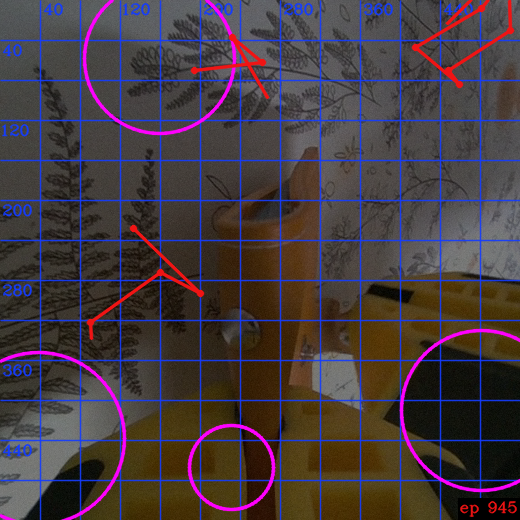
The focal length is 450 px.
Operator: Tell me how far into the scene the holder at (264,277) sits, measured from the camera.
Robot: approximately 6.6 cm
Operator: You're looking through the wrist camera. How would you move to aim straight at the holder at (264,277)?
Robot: right: 0.0 cm, up: 3.8 cm
